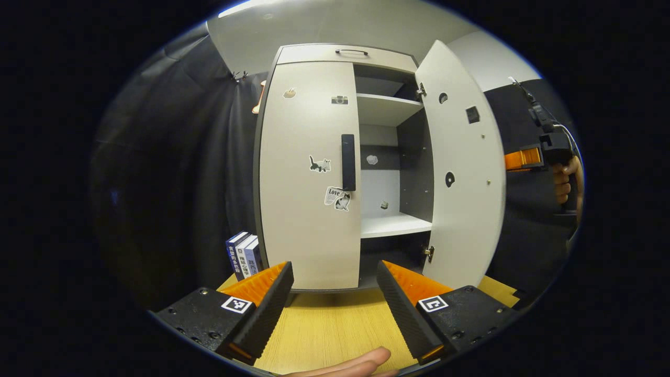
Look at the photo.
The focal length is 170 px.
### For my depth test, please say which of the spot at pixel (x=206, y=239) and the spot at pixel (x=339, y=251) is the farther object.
spot at pixel (x=206, y=239)

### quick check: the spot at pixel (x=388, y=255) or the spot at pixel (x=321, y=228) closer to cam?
spot at pixel (x=321, y=228)

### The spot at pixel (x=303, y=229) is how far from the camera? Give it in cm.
39.1

